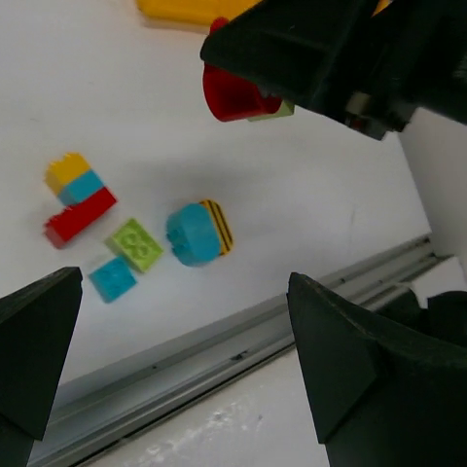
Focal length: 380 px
Q1. Which horizontal direction in the frame should the gripper slide to get away from the green square @ (131, 240)?
A1. right

Q2. To put the blue brick @ (88, 184) at the small blue square @ (112, 279), which way in the frame must it move? Answer with up or down.
A2. down

Q3. Would the fingers be to the right of the small blue square @ (112, 279) in this picture?
A3. yep

Q4. Could you check whether the gripper is right or left of the blue brick @ (88, 184) in this image?
A4. right

